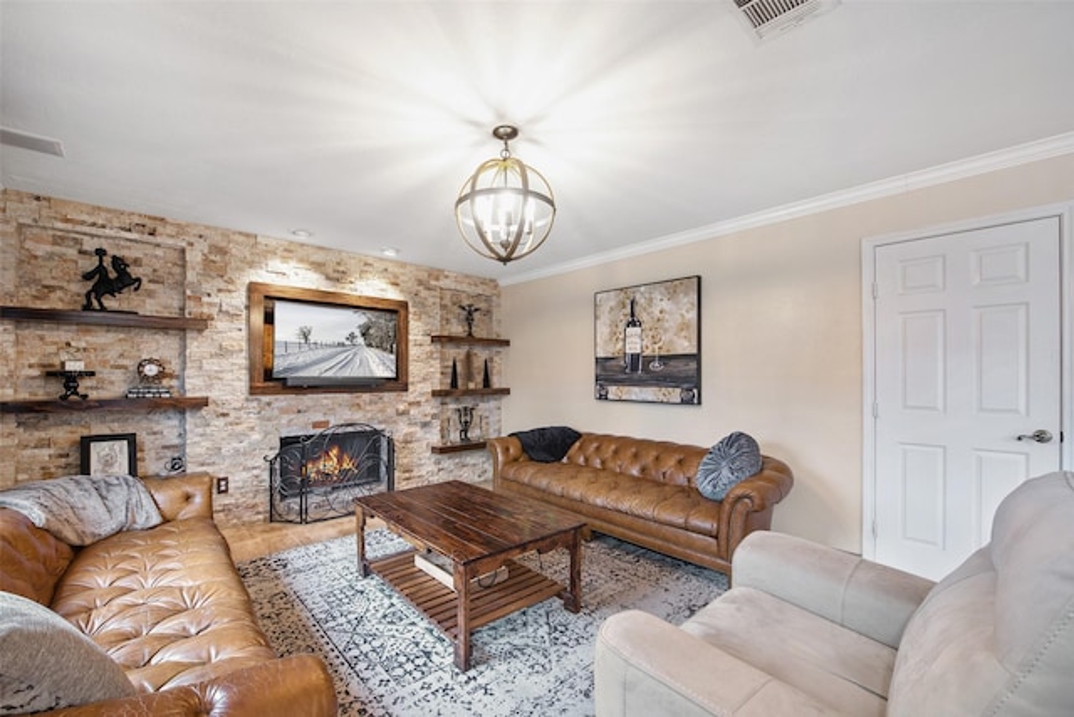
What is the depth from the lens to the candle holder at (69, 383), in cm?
322.9
